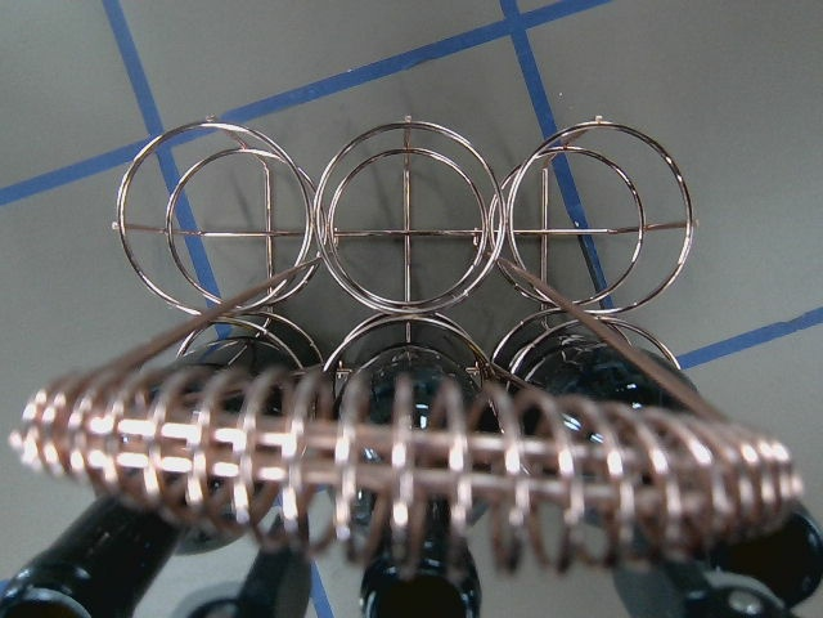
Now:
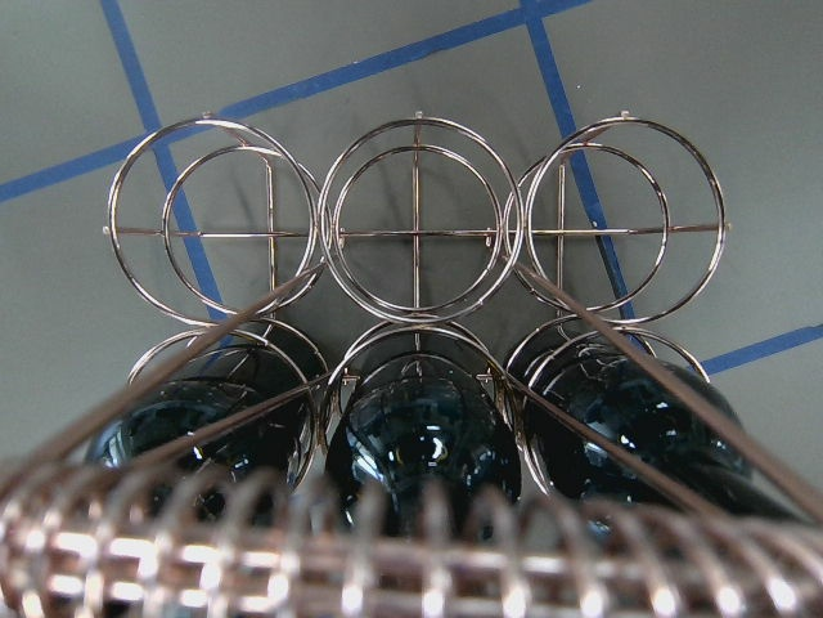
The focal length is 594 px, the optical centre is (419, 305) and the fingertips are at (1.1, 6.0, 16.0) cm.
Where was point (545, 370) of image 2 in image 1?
[527, 357]
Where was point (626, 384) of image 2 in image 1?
[600, 366]
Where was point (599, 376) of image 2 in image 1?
[575, 360]
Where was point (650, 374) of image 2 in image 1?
[620, 352]
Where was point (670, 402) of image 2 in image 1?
[639, 382]
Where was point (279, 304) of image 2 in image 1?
[277, 297]
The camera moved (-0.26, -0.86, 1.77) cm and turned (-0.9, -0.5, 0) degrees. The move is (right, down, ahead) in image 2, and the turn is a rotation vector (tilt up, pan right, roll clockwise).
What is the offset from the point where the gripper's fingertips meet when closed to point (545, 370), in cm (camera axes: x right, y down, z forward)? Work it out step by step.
Match in image 1: (527, 357)
Lens distortion: small
Corrected for the turn = (527, 357) rotated by (0.9, 0.5, 0) degrees = (532, 348)
Disparity in y = 348 - 370 = -22 px
Pixels from centre = 348 - 305 = 43 px
Depth = (focal length × move down - pixels from centre × move ahead) / disparity = (594 × (-0.86) - 43 × 1.77) / (-22) = (-510.84 - 76.11) / (-22) = -586.95 / (-22) = 26.7 cm
Right of the camera = (x - centre x) × depth / focal length = (545 - 419) × 26.7 / 594 = 5.7 cm
Down from the camera = (y - centre y) × depth / focal length = (370 - 305) × 26.7 / 594 = 2.9 cm
Offset = (right, down, depth) - fingertips = (5.7, 2.9, 26.7) - (1.1, 6.0, 16.0) = (4.6, -3.1, 10.7) cm
If I closed now, would that point be between the fingertips? no
